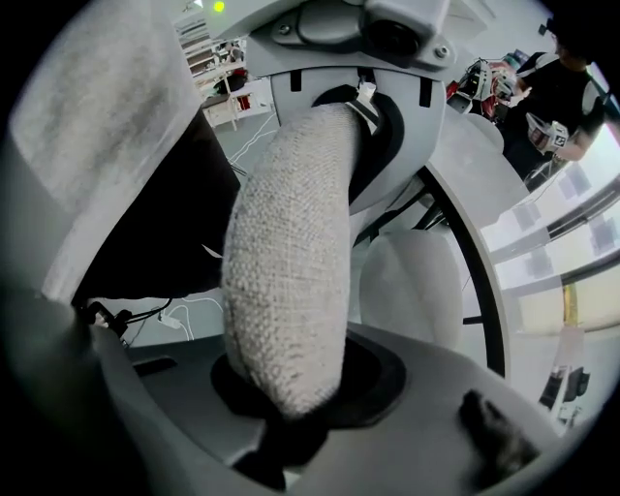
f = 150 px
What depth would a depth sensor at the camera report for point x=256, y=237 in inches? No need to be exact. Digits only.
2
What depth would a depth sensor at the camera report for point x=386, y=189 in inches? No need to be exact. Digits only.
4
What depth would a depth sensor at the camera report for point x=369, y=192 in inches? No need to be exact. Digits only.
4
What depth would a depth sensor at the camera report for point x=370, y=190 in inches? No need to be exact. Digits only.
4
What depth would a depth sensor at the camera report for point x=378, y=187 in inches? No need to be exact. Digits only.
4
What depth would a depth sensor at the camera report for point x=257, y=199 in inches? No need to be exact. Digits only.
2
